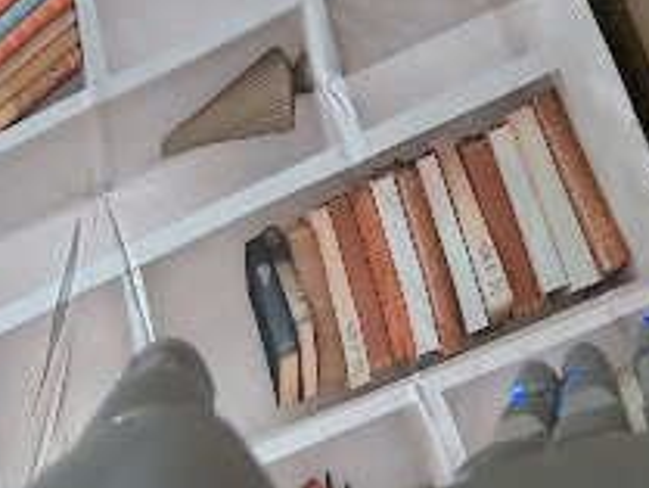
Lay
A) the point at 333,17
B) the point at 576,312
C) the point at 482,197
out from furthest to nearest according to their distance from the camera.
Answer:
1. the point at 333,17
2. the point at 482,197
3. the point at 576,312

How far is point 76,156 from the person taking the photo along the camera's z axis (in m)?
0.606

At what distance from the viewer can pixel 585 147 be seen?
0.444 m

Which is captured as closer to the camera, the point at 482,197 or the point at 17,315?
the point at 482,197

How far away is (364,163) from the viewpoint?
507mm

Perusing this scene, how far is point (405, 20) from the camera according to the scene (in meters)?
0.518

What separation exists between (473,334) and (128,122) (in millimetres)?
336

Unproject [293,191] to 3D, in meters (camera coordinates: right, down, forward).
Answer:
(-0.020, -0.036, 0.522)

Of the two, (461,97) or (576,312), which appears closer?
(576,312)

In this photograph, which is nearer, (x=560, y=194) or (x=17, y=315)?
(x=560, y=194)

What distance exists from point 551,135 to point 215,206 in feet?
0.838

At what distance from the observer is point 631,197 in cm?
42.2

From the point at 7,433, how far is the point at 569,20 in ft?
1.676

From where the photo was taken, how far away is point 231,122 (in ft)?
1.822

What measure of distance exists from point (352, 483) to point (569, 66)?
30.1 cm

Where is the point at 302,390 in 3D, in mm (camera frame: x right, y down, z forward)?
(-12, 94, 483)

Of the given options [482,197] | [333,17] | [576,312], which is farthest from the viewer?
[333,17]

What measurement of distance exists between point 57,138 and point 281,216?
227mm

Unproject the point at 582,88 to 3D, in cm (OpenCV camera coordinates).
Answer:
(17.8, -9.7, 45.6)

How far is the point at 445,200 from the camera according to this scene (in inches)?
18.72

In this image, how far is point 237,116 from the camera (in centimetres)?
55.5

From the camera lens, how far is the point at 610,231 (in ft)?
1.382

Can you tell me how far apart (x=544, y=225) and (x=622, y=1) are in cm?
15.9
